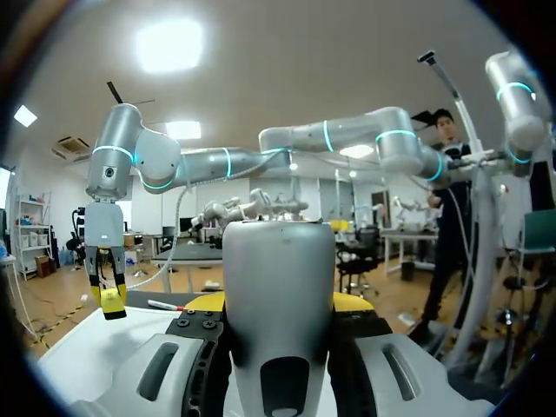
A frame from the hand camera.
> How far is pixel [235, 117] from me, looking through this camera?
~255.3 cm
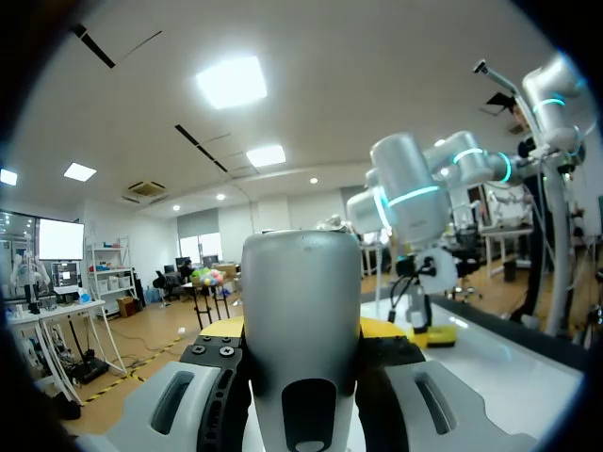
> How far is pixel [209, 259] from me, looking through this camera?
~491.6 cm
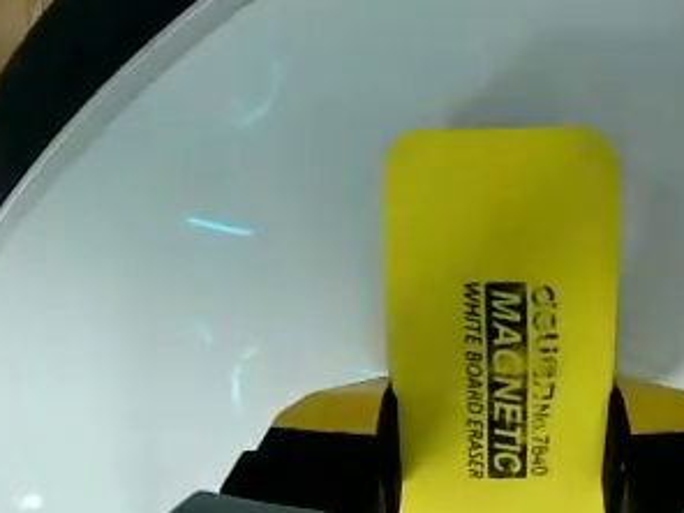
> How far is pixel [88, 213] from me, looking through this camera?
~17.2 cm
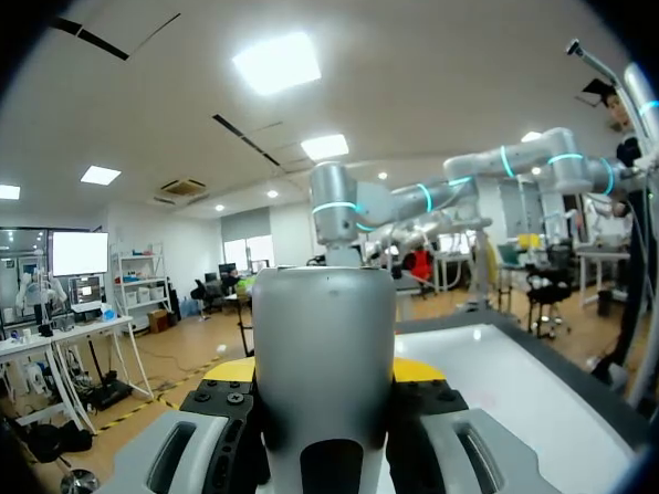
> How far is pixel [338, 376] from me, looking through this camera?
~6.4 cm
